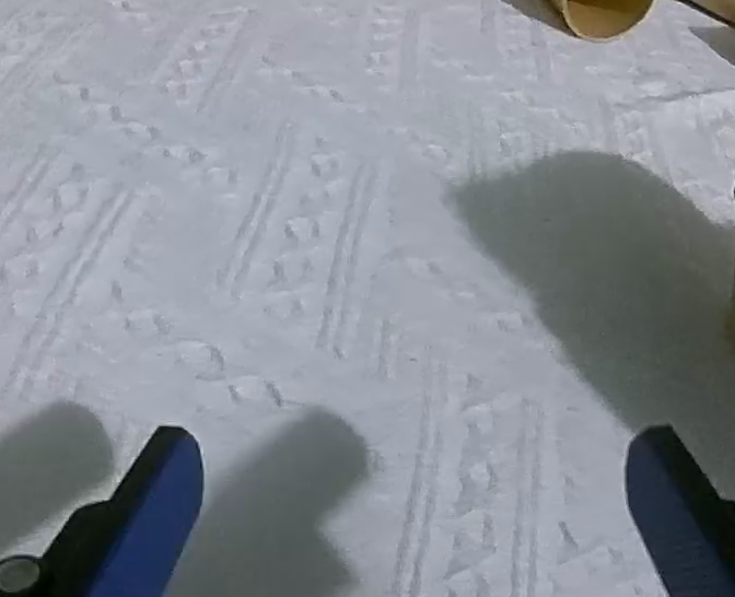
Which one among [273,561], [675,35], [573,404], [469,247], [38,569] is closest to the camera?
[38,569]

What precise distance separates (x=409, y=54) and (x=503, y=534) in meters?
0.232

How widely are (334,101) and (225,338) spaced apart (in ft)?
0.419

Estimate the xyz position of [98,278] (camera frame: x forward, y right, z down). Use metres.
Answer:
(0.189, -0.080, -0.005)

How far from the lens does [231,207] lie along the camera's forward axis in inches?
8.71

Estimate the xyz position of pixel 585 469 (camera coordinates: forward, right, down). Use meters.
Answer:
(0.194, 0.066, 0.053)

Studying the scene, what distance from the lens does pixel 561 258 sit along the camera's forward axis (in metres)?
0.250

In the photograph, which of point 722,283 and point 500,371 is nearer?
point 500,371

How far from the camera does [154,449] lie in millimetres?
108

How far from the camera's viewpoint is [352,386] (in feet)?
0.628

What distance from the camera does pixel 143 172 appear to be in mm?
219

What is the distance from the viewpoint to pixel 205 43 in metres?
0.276

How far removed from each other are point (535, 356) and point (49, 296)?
15.2cm

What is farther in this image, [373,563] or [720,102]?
[720,102]

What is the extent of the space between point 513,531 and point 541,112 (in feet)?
0.701

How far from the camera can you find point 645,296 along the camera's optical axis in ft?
0.821

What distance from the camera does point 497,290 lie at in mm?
230

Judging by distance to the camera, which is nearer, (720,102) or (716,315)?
(716,315)

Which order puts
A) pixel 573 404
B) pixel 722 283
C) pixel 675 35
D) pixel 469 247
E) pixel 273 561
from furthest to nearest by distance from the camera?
pixel 675 35 → pixel 722 283 → pixel 469 247 → pixel 573 404 → pixel 273 561

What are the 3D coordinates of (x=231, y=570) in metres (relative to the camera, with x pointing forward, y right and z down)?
(0.150, -0.033, 0.065)

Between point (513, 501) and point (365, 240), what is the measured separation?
0.100 meters

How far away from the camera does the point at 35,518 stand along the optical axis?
0.142m

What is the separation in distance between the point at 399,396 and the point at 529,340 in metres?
0.054
